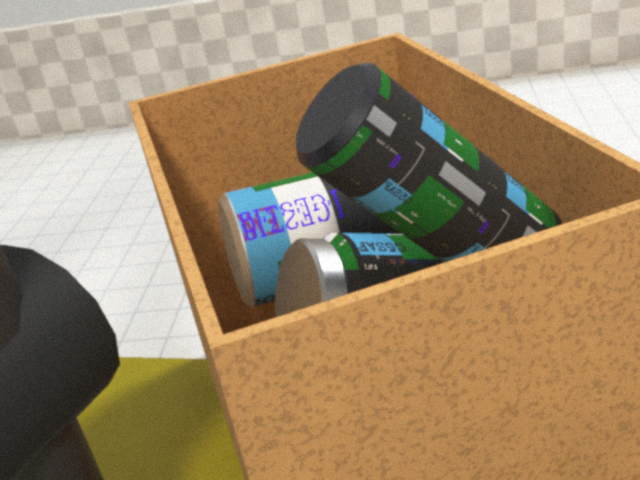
Which is nearer in depth, the spot at [405, 122] or the spot at [624, 46]? spot at [405, 122]
Which is nearer in depth, the spot at [565, 470] or the spot at [334, 462]? spot at [334, 462]
The spot at [385, 470] and the can @ [413, 167]: distance, in meters? Round it. Number only. 0.13
Find the distance between the can @ [413, 167] and the camera. Measure in meters. Round it. Number only. 0.32
Estimate the distance from the camera to the spot at [385, 470]. Measure in meters. Round it. Number only. 0.32
depth of the spot at [467, 169]
Measure in meters. Round it. Number only. 0.34
